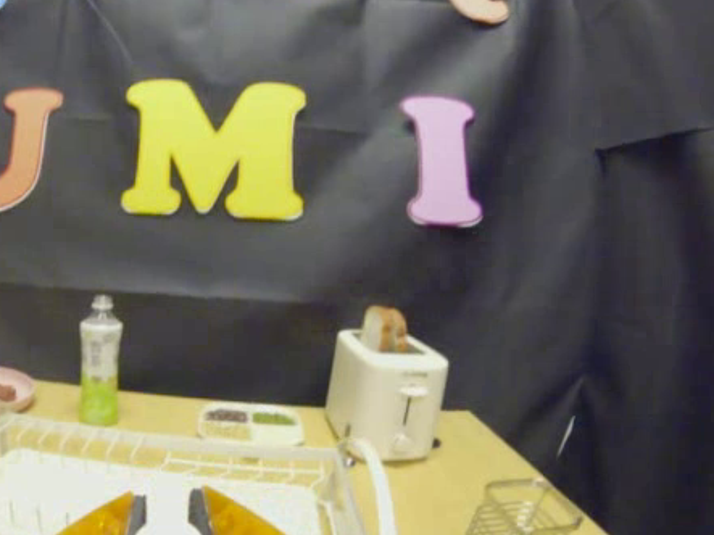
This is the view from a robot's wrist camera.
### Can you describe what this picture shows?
A light wooden table holds a toaster with bread in it, a bottle, a divided tray, a white rack and a wire basket, in front of a black cloth hung with large colourful letters.

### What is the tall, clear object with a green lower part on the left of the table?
A plastic bottle

### Depth of the shallow little tray at pixel (x=250, y=423) from the viewer? Tell me briefly.
Roughly 74.9 cm.

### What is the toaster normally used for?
It is used for browning slices of bread with heat.

### Please report the distance between the lens and pixel (x=92, y=355). Answer in a sentence.
I'd estimate 64.9 cm.

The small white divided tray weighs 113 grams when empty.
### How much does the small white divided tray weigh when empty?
The small white divided tray weighs 113 grams when empty.

### From the camera's point of view, which is nearer: pixel (x=266, y=474) or pixel (x=87, y=194)? Answer in a sentence.
Pixel (x=266, y=474) is nearer the lens.

### I'm trying to tell which is farther from the camera, pixel (x=411, y=15) or the pale toaster at pixel (x=387, y=393). Answer in a sentence.
It would be pixel (x=411, y=15).

